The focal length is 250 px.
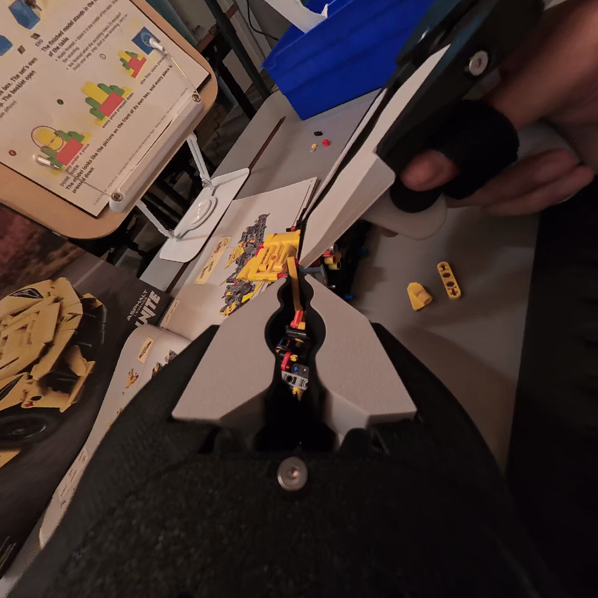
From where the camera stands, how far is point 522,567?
0.040 m

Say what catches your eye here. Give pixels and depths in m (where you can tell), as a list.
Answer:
- thin yellow beam (293, 275)
- blue bin (339, 58): 0.348 m
- instruction stand (97, 97): 0.332 m

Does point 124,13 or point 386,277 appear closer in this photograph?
point 386,277

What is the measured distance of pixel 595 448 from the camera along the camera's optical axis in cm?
9.7

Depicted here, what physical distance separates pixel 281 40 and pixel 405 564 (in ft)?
1.994

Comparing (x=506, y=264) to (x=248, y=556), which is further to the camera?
(x=506, y=264)

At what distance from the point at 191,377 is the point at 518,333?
174 millimetres

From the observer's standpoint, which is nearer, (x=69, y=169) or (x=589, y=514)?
(x=589, y=514)

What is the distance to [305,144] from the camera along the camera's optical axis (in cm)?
41.4

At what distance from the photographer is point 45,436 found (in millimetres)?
309

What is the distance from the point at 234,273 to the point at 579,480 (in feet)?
1.070

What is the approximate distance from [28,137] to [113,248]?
200.9 centimetres

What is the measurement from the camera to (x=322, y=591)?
0.121 feet

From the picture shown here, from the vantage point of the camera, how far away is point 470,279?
6.81 inches

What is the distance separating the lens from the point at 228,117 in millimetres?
3501

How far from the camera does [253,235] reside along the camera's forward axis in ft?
1.184

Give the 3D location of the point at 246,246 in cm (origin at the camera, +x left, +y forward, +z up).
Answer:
(7.5, 35.6, 7.5)

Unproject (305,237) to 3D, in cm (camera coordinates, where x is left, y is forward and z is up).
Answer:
(-0.4, 13.6, 3.4)
